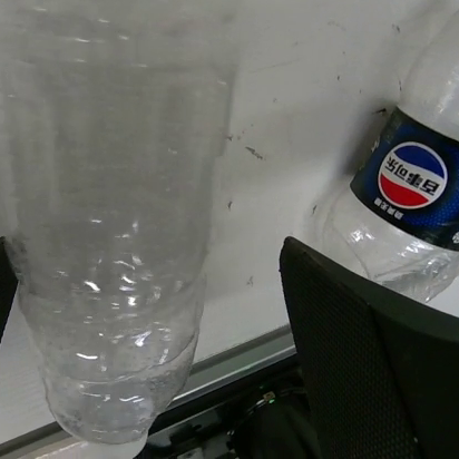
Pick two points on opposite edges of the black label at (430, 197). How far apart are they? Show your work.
True size ≈ 4.0 cm
Edges: (414, 235), (455, 140)
Size in pixels = √((455 − 414)² + (235 − 140)²) = 103 px
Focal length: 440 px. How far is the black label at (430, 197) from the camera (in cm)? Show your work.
Distance = focal length × true size / size in pixels = 440 × 4.0 / 103 = 17.1 cm
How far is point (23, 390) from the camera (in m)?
0.213
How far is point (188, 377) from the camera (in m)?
0.260
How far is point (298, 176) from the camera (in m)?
0.204
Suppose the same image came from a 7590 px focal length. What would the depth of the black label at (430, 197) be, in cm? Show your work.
Distance = focal length × true size / size in pixels = 7590 × 4.0 / 103 = 294.8 cm
